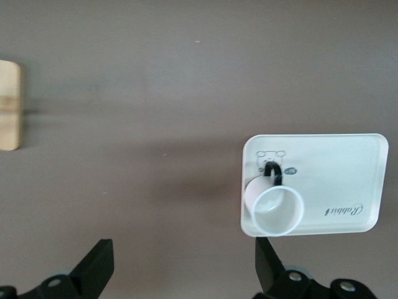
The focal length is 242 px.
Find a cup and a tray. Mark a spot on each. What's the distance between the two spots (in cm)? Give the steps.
Cup: pixel (276, 210), depth ≈ 50.5 cm
Tray: pixel (348, 161), depth ≈ 50.3 cm
Offset across the image ≈ 18.3 cm
Depth offset = 50.5 - 50.3 = 0.2 cm
Straight-line distance = √(offset across the image² + depth offset²) = √(18.3² + 0.2²) = 18.3 cm
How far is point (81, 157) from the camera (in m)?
0.464
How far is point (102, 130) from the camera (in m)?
0.457
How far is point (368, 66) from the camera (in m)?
0.469
